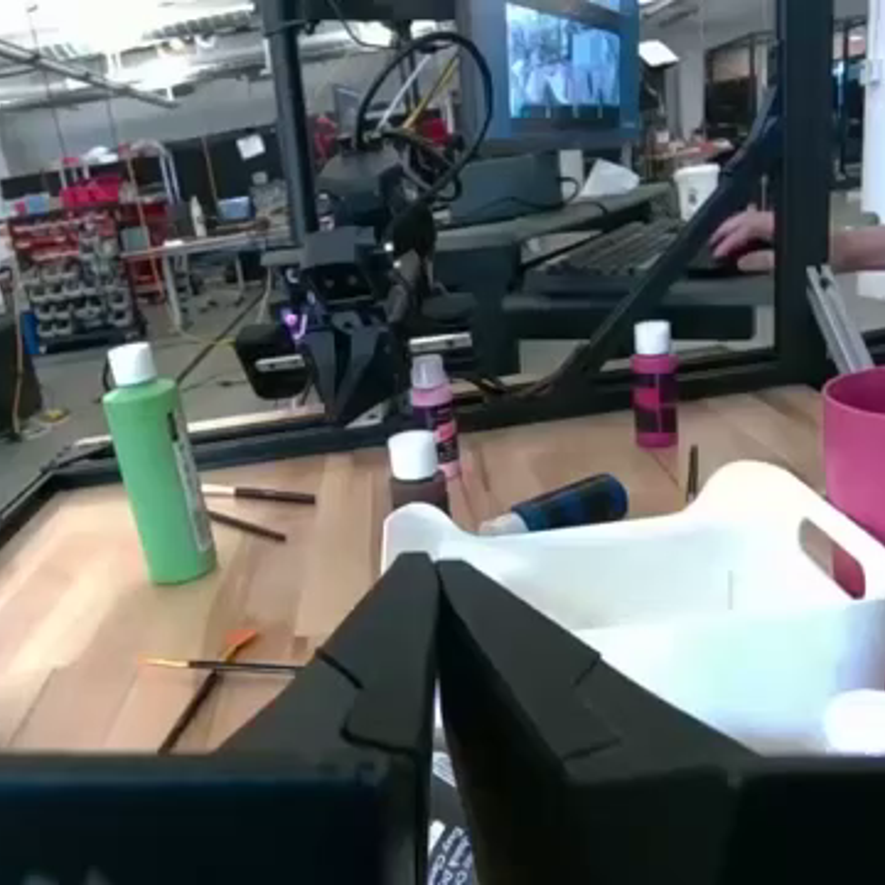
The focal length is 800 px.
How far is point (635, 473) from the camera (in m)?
0.461
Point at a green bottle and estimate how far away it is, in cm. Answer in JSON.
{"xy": [143, 414], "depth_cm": 43.6}
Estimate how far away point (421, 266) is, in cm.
54.3
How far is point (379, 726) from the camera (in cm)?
6.2
